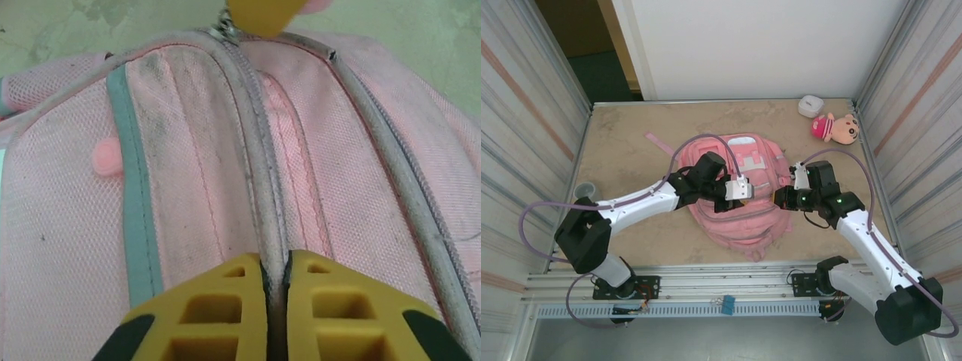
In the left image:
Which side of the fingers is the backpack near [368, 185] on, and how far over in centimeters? 2.7 to the right
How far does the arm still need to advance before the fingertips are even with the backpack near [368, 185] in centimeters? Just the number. 2.6
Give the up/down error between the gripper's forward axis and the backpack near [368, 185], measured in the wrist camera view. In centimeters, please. 1.0 up
